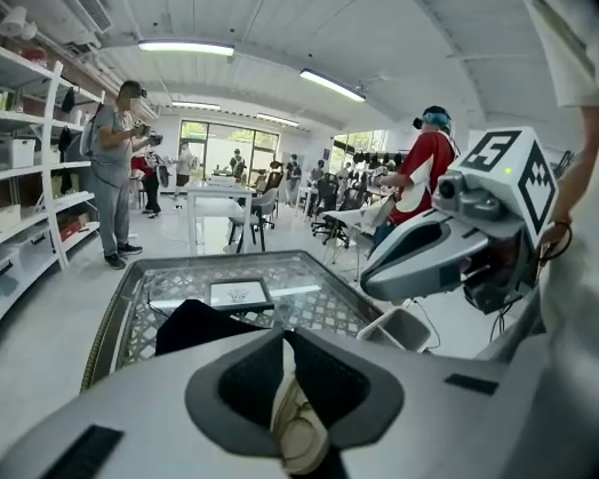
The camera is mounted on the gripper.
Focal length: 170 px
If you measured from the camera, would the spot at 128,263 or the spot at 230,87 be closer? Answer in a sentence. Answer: It's the spot at 128,263.
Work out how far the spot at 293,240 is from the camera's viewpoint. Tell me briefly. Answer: Close to 2.77 m.
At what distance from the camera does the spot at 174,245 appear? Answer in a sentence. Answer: It's about 1.88 m away.
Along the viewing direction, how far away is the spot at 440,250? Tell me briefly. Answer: Estimated at 0.12 m.
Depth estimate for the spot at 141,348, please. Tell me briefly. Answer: 0.19 m, roughly.
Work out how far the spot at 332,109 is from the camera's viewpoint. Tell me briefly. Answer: Maybe 3.51 m.
